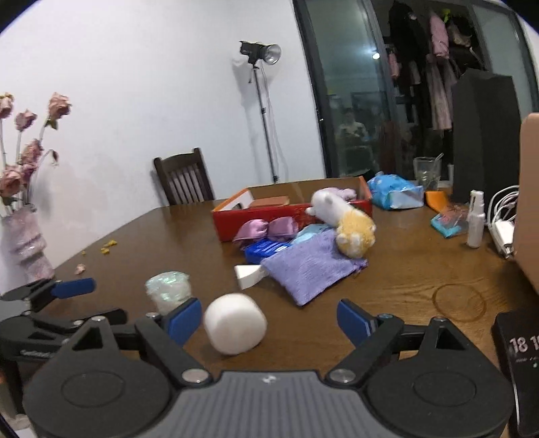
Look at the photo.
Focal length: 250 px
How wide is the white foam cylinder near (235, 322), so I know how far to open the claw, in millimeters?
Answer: 59 mm
